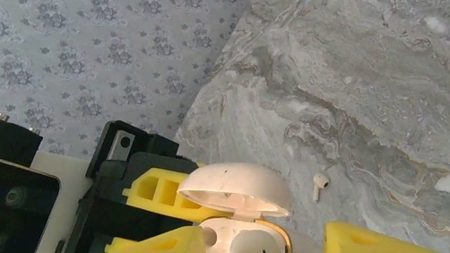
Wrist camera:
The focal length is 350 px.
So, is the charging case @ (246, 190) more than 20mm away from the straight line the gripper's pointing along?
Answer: No
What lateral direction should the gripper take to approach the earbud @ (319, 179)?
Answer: right
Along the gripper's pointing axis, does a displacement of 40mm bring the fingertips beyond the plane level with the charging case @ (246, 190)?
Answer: Yes
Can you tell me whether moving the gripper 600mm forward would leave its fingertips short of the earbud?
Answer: No
